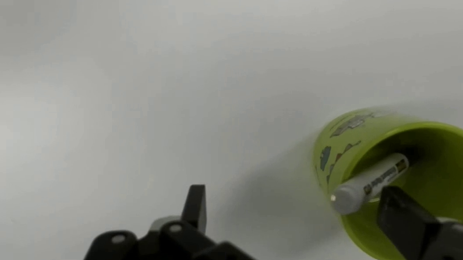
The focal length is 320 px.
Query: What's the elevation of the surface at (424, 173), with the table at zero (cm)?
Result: 4.4 centimetres
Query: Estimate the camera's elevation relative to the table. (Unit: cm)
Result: 27.9 centimetres
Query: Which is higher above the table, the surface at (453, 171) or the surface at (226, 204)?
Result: the surface at (453, 171)
